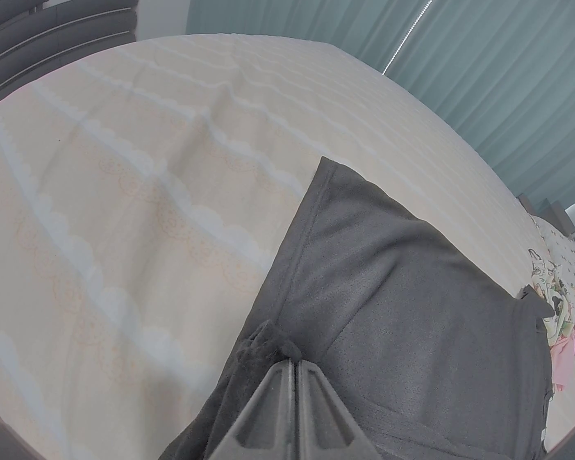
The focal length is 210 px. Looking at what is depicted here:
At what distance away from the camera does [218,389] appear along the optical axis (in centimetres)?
8.2

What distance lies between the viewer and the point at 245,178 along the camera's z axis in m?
0.17

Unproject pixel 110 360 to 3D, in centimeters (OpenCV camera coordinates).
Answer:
(-8.8, 6.0, 7.3)

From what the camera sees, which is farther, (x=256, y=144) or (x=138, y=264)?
(x=256, y=144)

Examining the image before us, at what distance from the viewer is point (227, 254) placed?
12.7 cm

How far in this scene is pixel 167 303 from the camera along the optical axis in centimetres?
10.0

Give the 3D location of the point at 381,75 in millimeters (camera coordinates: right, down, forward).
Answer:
(454, -778, 888)

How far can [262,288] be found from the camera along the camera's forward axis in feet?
0.39

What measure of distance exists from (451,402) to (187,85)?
1.386 ft

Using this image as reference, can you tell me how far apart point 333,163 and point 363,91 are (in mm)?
443

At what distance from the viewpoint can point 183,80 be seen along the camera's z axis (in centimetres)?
23.9

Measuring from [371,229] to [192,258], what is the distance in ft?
0.44

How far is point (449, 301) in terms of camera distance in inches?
6.42

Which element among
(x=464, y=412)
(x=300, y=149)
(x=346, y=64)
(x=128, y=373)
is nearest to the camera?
(x=128, y=373)

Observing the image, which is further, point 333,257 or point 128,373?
point 333,257

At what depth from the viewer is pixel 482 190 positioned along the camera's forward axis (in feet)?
1.56

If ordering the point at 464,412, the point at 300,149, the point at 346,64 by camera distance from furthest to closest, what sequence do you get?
the point at 346,64 > the point at 300,149 > the point at 464,412

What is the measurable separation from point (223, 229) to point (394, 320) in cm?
13.2

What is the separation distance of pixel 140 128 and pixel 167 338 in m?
0.18

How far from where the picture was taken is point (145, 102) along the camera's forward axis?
0.19 meters

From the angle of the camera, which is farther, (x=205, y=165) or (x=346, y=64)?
(x=346, y=64)

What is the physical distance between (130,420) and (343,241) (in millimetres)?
167

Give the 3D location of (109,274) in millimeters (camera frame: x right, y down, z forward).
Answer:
(-98, 22, 95)
